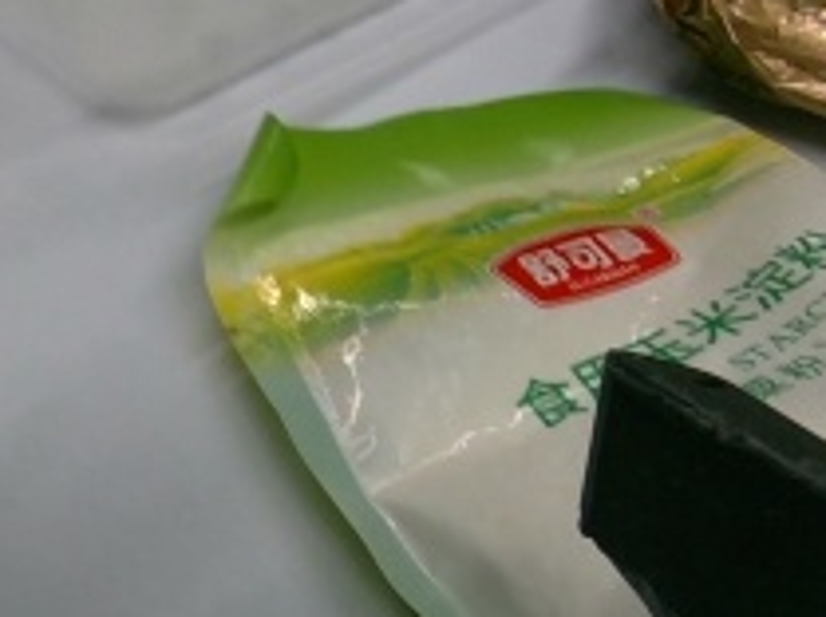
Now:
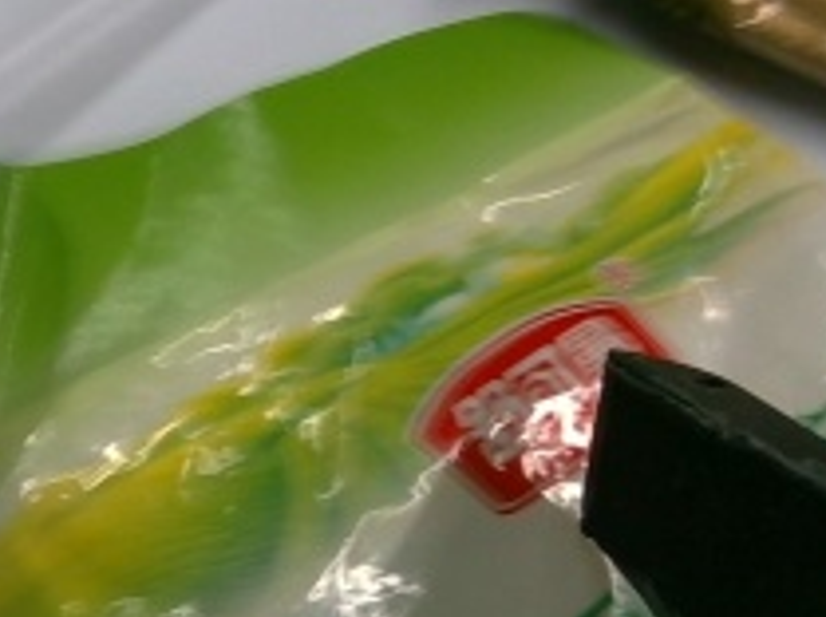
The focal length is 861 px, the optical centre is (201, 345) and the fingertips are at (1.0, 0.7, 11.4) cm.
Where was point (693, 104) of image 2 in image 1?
[728, 125]
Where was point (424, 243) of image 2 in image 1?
[520, 189]
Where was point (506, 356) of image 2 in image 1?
[559, 240]
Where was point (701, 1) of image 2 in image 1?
[749, 74]
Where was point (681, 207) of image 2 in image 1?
[698, 180]
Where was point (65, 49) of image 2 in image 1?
[307, 98]
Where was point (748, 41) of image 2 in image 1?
[787, 98]
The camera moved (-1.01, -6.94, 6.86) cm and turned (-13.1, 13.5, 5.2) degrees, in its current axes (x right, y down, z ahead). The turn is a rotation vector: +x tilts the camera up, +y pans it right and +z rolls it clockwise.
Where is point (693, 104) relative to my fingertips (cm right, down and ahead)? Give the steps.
Same point in image 1: (728, 125)
Lens distortion: small
Without the rotation = (728, 125) rotated by (13.1, -13.5, -5.2) degrees = (484, -104)
Parallax in x = 484 - 693 = -209 px
Pixels from centre = 484 - 201 = 283 px
Depth = (focal length * move right - pixels from centre * move ahead) / parallax = (861 * (-1.01) - 283 * 6.86) / (-209) = (-869.61 - 1941.38) / (-209) = -2810.99 / (-209) = 13.4 cm
Right of the camera = (x - centre x) * depth / focal length = (693 - 201) * 13.4 / 861 = 7.7 cm
Down from the camera = (y - centre y) * depth / focal length = (104 - 345) * 13.4 / 861 = -3.8 cm
From the fingertips = (right, down, depth) - fingertips = (7.7, -3.8, 13.4) - (1.0, 0.7, 11.4) = (6.7, -4.5, 2.0) cm
Between the fingers? no
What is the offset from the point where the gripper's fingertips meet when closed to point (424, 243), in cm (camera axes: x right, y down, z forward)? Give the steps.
Same point in image 1: (520, 189)
Lens distortion: small
Without the rotation = (520, 189) rotated by (13.1, -13.5, -5.2) degrees = (294, -33)
Parallax in y = -33 - 243 = -276 px
Pixels from centre = -33 - 345 = -378 px
Depth = (focal length * move down - pixels from centre * move ahead) / parallax = (861 * (-6.94) - (-378) * 6.86) / (-276) = (-5975.34 - (-2593.08)) / (-276) = -3382.26 / (-276) = 12.3 cm
Right of the camera = (x - centre x) * depth / focal length = (424 - 201) * 12.3 / 861 = 3.2 cm
Down from the camera = (y - centre y) * depth / focal length = (243 - 345) * 12.3 / 861 = -1.5 cm
From the fingertips = (right, down, depth) - fingertips = (3.2, -1.5, 12.3) - (1.0, 0.7, 11.4) = (2.2, -2.2, 0.9) cm
Between the fingers? no
